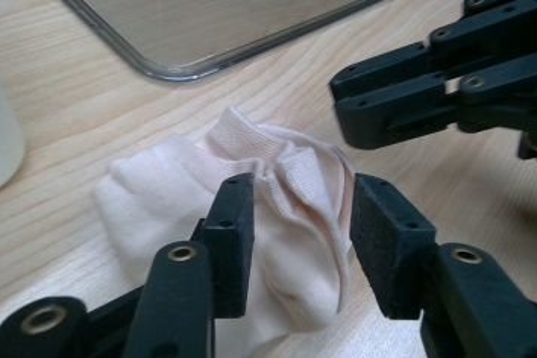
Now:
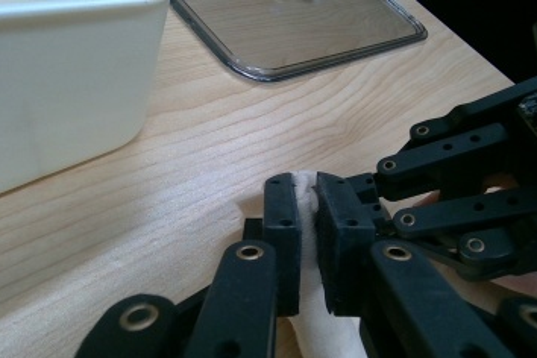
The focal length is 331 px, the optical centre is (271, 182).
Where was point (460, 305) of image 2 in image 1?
on the gripper
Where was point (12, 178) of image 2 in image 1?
out of view
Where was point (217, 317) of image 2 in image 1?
on the gripper
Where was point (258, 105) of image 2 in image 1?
[177, 110]
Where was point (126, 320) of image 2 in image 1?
on the gripper
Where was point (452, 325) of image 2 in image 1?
on the gripper
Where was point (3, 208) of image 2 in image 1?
out of view
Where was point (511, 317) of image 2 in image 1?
on the gripper
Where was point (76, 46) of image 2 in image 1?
out of view
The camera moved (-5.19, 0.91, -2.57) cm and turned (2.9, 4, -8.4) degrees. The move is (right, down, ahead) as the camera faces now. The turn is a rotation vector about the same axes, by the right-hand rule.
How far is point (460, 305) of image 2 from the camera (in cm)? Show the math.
Match in image 1: it moves with the camera, so can't triangulate
Depth ~ 4.8 cm
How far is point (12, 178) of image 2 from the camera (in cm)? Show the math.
Match in image 1: out of view, so can't triangulate
Depth ~ 11.8 cm
